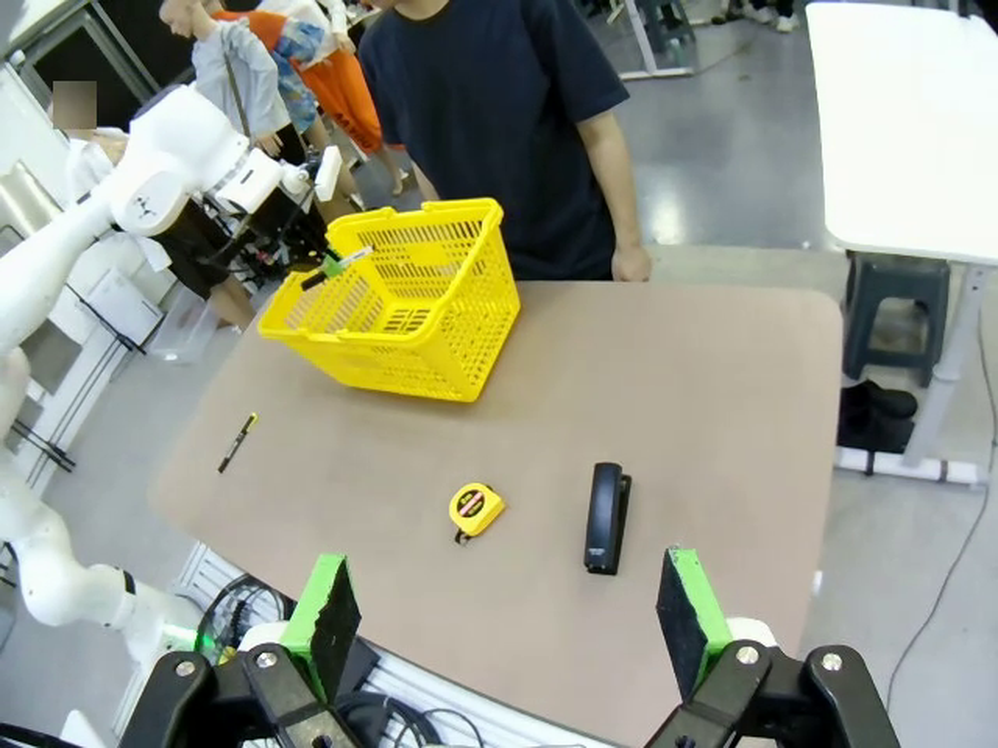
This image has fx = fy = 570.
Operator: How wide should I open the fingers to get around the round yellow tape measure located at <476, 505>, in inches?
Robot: 2.3 in
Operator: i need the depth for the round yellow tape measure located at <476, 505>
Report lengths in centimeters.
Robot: 67.6 cm
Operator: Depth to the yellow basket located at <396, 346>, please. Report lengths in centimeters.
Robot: 66.0 cm
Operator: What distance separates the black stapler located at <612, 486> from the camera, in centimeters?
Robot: 58.6 cm
